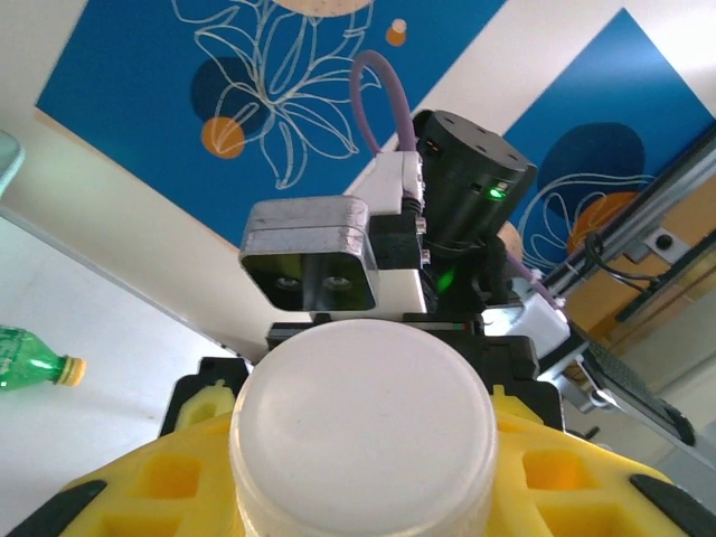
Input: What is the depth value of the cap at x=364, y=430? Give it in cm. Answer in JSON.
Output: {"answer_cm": 6}
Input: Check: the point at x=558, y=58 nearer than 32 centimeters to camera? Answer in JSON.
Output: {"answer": false}
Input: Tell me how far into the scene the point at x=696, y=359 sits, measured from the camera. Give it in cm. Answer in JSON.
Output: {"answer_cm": 193}
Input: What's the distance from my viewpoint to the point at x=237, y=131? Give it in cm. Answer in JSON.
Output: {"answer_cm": 63}
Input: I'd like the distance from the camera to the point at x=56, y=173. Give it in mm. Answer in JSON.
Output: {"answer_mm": 653}
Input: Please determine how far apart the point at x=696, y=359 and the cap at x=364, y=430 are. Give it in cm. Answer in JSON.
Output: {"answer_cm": 242}
